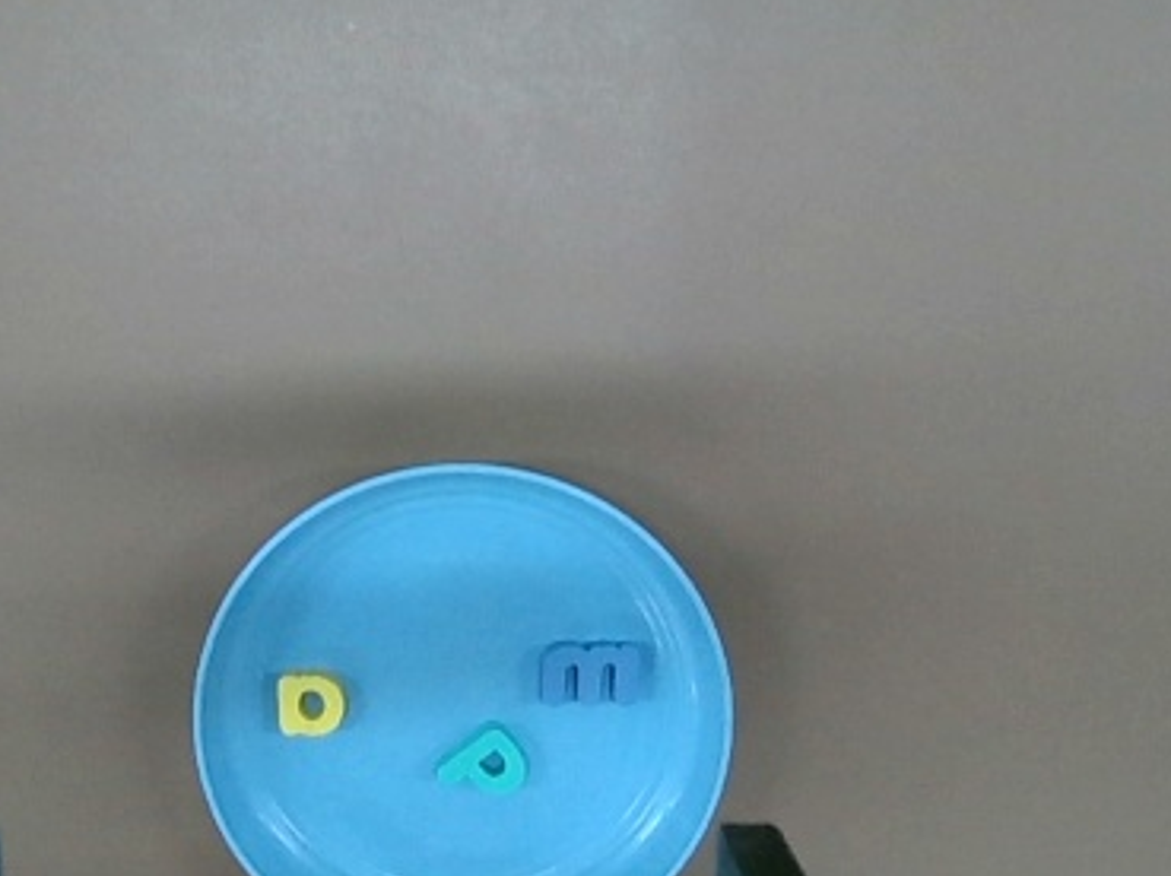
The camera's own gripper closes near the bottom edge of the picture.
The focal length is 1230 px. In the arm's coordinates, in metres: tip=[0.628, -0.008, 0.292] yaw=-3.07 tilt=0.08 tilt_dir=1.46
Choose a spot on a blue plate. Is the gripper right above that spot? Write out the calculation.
Blue plate: pixel (468, 683)
Going straight down, the gripper lands at: (421, 425)
Error right in the picture ≈ 0.016 m
Error up in the picture ≈ -0.098 m
Picture right, in the arm's axes = (cos(yaw), sin(yaw)) = (cos(-3.07), sin(-3.07)) = (-0.997, -0.072)
Picture up, in the arm's axes = (-sin(yaw), cos(yaw)) = (0.072, -0.997)
Move = error right · picture right + error up · picture up = 0.016 · (-0.997, -0.072) + (-0.098) · (0.072, -0.997) = (-0.023, 0.097) m
Target = tip + move = (0.628, -0.008) + (-0.023, 0.097) = (0.605, 0.089) m
Distance to move = √((-0.023)² + 0.097²) = 0.100 m
Lined up (within 0.02 m)? 0.100 ≥ 0.02, so no
